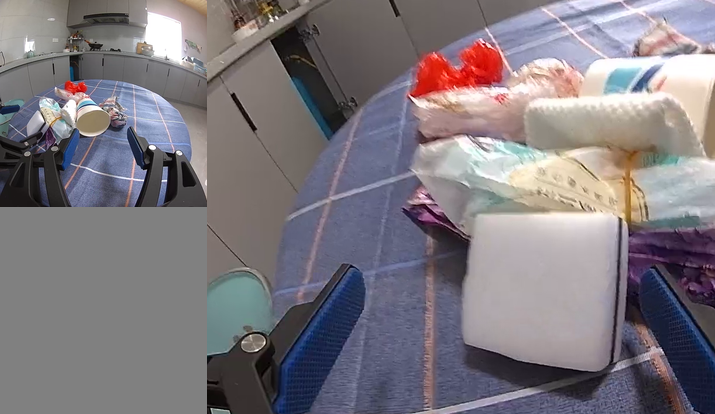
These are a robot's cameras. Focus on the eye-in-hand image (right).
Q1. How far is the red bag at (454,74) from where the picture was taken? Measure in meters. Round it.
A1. About 0.29 m

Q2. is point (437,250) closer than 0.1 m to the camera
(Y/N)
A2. N

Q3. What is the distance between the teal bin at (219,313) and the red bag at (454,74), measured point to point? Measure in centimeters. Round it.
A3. About 36 cm

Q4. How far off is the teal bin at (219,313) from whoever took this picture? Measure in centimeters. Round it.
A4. About 33 cm

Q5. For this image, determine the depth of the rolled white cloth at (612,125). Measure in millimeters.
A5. About 144 mm

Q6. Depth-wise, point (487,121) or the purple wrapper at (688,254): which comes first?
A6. The purple wrapper at (688,254)

